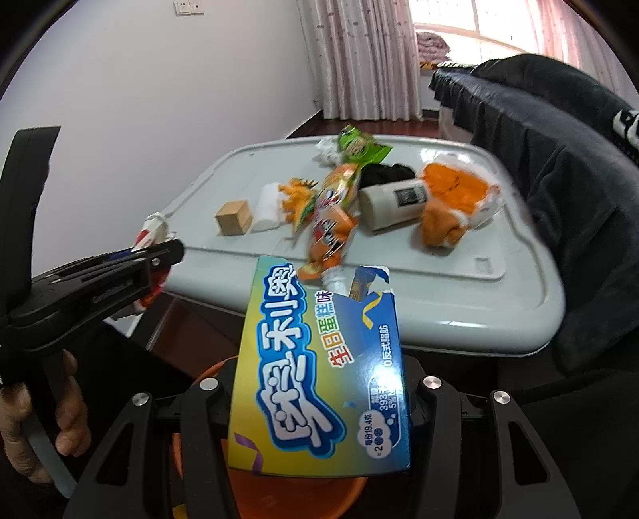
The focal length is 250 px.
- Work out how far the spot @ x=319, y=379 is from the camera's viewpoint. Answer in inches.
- 2.7 inches
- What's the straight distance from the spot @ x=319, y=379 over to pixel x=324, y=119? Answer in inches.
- 89.3 inches
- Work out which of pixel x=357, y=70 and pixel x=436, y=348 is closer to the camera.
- Pixel x=436, y=348
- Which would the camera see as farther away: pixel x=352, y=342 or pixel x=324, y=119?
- Pixel x=324, y=119
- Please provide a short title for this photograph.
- Gripper Holding a Snack Box Near a Cluttered Table
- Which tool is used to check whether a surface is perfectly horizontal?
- A spirit level
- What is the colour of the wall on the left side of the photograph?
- The wall is white.
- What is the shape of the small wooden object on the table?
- A cube
